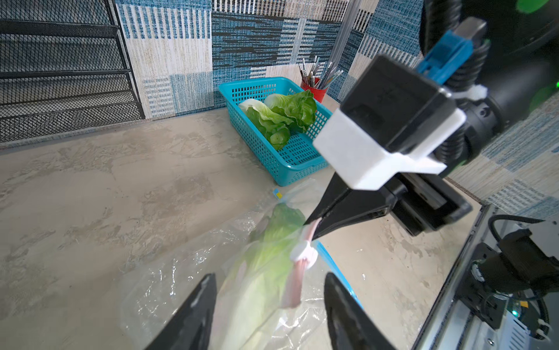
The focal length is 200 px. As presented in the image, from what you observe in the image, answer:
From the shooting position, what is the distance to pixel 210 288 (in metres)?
0.088

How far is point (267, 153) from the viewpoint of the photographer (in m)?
0.453

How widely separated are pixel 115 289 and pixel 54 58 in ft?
1.406

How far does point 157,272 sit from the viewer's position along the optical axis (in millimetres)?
314

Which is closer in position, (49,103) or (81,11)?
(81,11)

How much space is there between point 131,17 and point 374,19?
74.5 centimetres

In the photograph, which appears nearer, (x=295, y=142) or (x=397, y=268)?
(x=397, y=268)

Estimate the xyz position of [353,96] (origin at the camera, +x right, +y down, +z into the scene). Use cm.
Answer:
(3.4, -2.8, 7.9)

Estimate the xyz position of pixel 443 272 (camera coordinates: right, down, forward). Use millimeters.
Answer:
(371, 205, 418)

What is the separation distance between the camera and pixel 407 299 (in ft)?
1.204

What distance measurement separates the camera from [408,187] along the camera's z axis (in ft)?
0.467

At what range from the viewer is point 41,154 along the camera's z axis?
40.7 cm

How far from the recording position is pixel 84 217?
1.132 feet

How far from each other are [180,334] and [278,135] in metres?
0.476

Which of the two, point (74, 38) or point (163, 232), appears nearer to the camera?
point (163, 232)

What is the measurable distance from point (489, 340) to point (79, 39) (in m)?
0.930

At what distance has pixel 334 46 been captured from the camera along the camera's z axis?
32.46 inches

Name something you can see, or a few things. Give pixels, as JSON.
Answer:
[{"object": "white slider", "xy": [303, 253]}]
